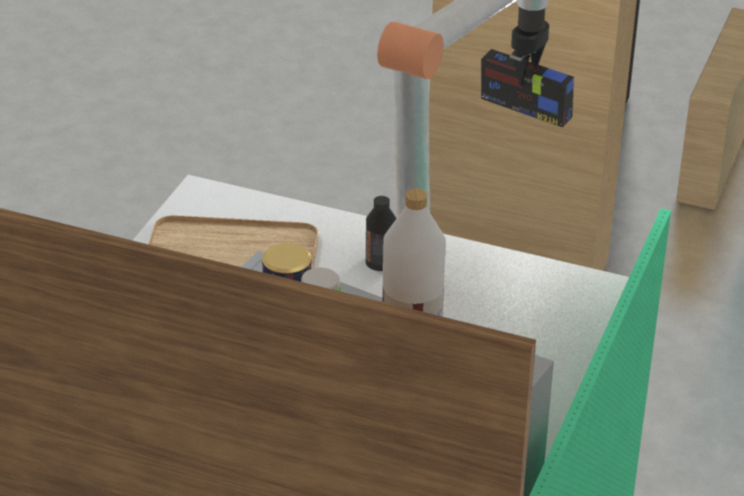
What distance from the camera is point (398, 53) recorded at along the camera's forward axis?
112.89 inches

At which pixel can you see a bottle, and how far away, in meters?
(377,231), 3.377 meters

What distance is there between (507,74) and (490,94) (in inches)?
2.71

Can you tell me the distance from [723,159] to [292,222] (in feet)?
6.00

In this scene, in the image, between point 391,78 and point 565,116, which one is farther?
point 391,78

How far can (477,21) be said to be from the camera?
9.987 feet

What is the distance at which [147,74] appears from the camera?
558.8 centimetres

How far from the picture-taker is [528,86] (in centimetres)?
342.0

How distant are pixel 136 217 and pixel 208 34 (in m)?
1.00

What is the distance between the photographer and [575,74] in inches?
171.27

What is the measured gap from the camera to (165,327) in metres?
2.61

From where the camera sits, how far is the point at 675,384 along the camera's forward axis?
175.15 inches

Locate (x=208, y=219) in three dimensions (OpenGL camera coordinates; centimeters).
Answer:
(-31.1, 5.4, -353.7)

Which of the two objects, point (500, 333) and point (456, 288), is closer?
point (500, 333)

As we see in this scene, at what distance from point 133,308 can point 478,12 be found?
2.680 ft

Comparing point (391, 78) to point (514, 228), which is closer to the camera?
point (514, 228)

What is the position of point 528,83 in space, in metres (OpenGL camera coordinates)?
(0.289, 0.303, -3.415)

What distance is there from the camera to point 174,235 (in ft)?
11.50
